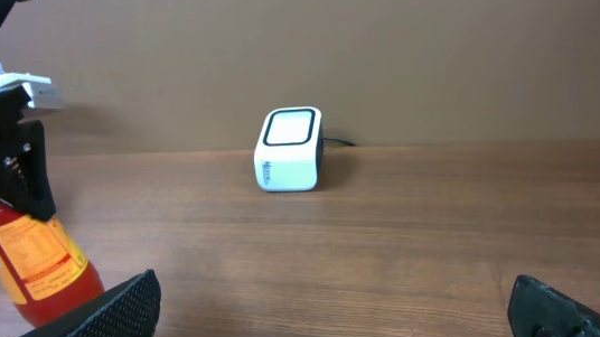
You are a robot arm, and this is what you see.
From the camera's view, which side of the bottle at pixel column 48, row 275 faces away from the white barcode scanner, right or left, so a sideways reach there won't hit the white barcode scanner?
left
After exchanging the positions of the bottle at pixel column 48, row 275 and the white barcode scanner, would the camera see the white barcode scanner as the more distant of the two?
no
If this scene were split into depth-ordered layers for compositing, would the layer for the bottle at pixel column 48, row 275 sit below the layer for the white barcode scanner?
no
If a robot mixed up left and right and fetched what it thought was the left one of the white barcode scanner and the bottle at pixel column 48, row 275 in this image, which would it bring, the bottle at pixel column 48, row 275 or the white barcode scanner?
the white barcode scanner
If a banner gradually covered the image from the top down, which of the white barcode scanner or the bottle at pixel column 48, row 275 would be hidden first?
the white barcode scanner
